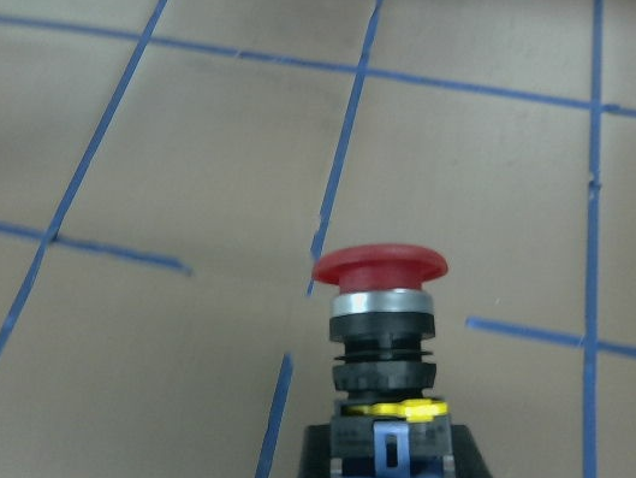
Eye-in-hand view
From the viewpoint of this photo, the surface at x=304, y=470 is 13.0 cm away.
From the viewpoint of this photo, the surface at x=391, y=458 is 12.6 cm away.
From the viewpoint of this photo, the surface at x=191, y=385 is 44.6 cm away.
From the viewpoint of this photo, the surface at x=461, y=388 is 43.4 cm away.
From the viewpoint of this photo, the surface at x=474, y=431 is 41.8 cm away.
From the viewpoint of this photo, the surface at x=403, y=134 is 55.0 cm away.
